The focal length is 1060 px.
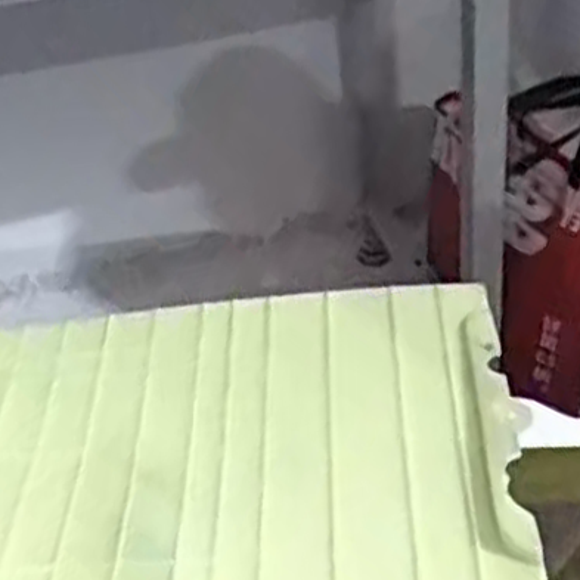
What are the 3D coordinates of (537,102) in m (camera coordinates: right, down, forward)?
(0.327, -0.247, 1.378)

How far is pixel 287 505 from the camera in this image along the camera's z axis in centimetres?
47.6

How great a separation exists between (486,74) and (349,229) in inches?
22.51

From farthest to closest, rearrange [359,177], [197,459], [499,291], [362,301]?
[359,177]
[499,291]
[362,301]
[197,459]

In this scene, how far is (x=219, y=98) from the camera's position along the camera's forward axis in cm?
169.5

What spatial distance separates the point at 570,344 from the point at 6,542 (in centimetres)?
100.5

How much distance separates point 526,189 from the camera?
4.140 feet

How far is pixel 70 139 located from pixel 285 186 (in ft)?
1.197

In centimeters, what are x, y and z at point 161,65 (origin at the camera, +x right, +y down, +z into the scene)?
(-20.3, -35.5, 167.0)

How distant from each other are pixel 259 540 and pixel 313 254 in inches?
53.02

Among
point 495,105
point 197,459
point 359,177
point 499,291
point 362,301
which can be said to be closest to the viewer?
point 197,459

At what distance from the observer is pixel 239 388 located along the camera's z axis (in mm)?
531

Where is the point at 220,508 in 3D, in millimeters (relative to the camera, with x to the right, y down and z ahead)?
(-31, 98, 480)

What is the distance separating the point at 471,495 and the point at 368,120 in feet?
4.178

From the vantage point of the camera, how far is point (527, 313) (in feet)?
4.387

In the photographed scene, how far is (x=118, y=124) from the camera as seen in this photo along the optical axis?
5.696 feet

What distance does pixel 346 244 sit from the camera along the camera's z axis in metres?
1.764

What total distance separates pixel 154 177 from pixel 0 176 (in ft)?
0.829

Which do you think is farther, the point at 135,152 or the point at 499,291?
the point at 135,152

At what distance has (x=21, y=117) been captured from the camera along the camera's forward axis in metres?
1.715

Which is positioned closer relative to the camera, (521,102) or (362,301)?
(362,301)

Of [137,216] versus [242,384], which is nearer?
[242,384]

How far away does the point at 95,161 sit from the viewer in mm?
1780
